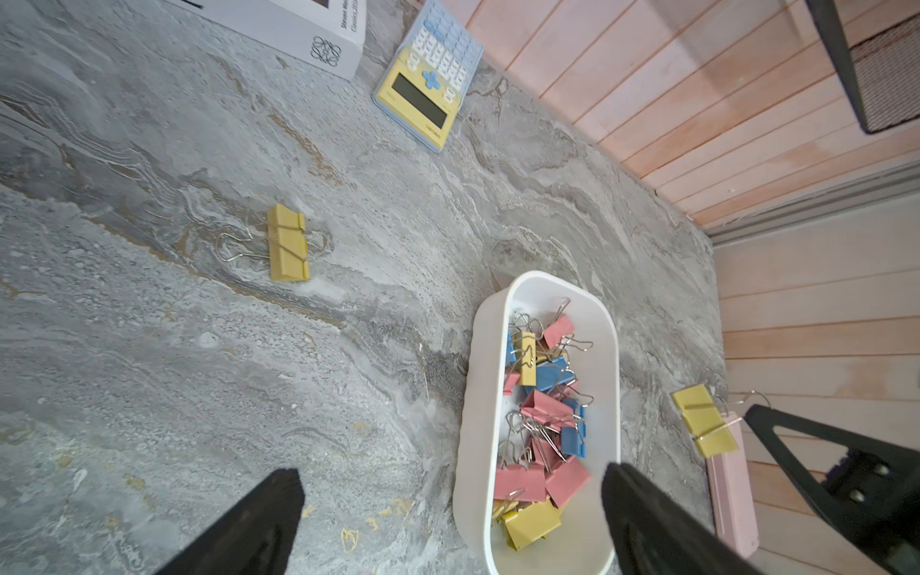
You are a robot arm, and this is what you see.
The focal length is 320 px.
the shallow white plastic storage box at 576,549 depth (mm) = 300
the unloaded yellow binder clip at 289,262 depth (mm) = 231
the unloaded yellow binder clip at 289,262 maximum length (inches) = 2
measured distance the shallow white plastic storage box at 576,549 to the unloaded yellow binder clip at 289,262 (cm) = 34
